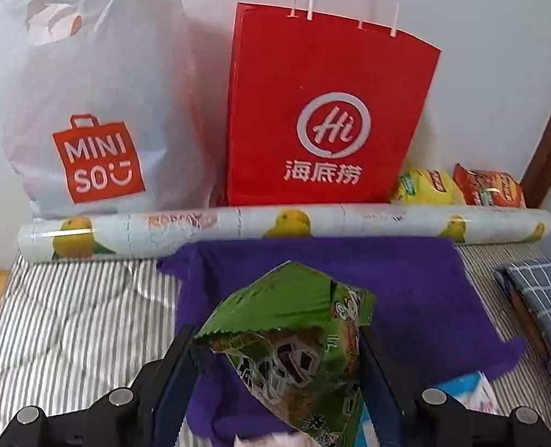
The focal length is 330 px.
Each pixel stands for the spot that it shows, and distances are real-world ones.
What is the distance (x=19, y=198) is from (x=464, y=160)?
32.79 inches

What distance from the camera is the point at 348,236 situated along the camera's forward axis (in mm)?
400

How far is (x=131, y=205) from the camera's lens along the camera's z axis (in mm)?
345

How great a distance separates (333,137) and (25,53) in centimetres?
33.7

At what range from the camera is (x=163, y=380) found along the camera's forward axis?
0.08 metres

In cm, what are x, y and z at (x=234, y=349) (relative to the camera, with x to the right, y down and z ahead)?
(-1.3, 4.0, 9.9)

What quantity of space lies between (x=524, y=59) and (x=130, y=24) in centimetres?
64.5

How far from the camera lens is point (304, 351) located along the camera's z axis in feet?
0.30

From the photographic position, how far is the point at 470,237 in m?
0.45

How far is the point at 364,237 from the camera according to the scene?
405 mm

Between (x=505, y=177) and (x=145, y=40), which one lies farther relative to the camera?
(x=505, y=177)

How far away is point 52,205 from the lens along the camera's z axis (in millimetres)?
324

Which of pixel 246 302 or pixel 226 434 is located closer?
pixel 246 302

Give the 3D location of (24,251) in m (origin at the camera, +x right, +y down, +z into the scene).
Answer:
(-0.301, 0.028, 0.313)

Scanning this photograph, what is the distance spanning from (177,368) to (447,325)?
0.37 meters

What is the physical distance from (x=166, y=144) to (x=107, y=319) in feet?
0.63

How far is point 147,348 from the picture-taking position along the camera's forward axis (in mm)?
293

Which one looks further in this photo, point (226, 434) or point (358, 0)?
point (358, 0)

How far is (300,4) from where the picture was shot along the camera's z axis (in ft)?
1.19

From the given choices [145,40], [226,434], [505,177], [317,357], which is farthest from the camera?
[505,177]

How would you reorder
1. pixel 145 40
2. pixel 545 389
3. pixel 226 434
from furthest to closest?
1. pixel 545 389
2. pixel 145 40
3. pixel 226 434

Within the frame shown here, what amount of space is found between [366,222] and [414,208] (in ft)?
0.27

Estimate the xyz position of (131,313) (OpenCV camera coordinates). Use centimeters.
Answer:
(-15.3, 9.4, 31.9)
